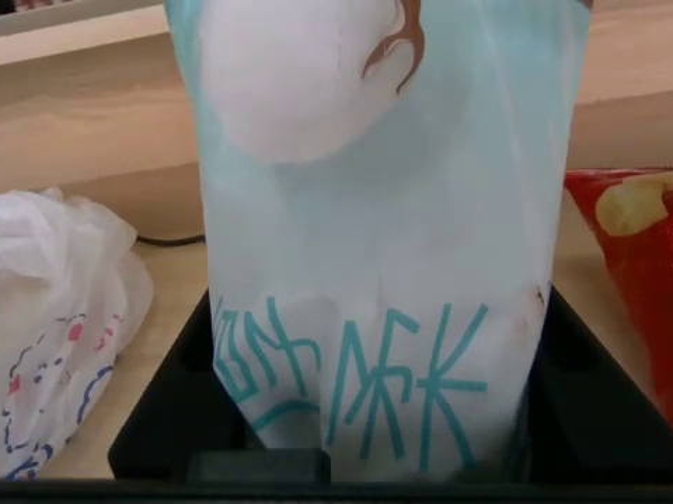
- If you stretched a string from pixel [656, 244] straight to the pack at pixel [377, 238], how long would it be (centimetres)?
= 21.8
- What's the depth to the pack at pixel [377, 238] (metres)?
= 0.068
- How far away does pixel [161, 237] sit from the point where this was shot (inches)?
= 16.5
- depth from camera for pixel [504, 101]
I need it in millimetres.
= 64
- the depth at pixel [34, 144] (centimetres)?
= 50.4
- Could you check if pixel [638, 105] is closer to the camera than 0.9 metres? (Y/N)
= Y.
